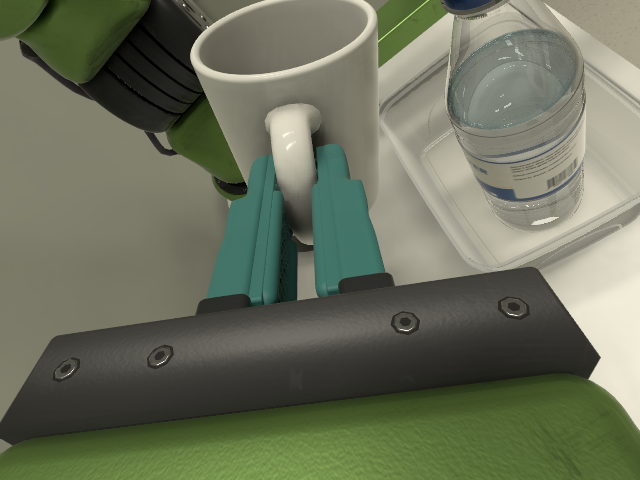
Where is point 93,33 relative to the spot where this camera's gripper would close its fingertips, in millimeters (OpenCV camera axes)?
(-118, -89, 50)

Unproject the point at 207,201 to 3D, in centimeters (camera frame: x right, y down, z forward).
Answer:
(-15.7, -5.4, 51.3)

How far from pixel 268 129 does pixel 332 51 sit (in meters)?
0.08

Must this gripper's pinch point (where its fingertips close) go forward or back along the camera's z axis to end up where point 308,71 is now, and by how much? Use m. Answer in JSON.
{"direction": "back", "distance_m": 0.022}

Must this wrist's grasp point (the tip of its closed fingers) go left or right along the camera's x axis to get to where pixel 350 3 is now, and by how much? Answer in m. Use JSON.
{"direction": "right", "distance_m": 0.021}

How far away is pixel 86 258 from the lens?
0.31m

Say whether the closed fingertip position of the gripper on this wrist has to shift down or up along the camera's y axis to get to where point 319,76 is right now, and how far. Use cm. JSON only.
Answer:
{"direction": "up", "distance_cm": 3.4}

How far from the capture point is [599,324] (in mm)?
244

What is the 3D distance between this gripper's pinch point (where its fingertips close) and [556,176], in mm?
156

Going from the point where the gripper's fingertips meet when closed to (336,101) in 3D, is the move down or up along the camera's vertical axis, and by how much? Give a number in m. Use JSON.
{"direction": "up", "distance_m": 0.029}

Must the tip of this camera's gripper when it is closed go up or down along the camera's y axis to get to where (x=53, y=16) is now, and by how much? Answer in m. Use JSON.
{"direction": "up", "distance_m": 0.088}

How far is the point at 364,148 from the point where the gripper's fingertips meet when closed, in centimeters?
3.9

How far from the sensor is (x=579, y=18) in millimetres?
1170

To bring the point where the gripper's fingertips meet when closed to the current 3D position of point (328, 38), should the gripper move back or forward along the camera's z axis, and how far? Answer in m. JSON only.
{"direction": "forward", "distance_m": 0.035}

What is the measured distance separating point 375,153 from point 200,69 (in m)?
0.09

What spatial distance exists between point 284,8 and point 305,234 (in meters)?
0.12

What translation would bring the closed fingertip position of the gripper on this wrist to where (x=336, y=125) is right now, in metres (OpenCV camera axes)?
(0.014, -0.023, -0.001)

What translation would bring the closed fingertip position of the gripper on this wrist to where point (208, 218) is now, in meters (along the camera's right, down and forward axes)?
(-0.143, -0.004, 0.341)

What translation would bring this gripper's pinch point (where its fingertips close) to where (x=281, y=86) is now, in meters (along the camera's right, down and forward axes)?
(-0.007, -0.031, -0.019)

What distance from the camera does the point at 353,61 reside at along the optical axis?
0.449 feet
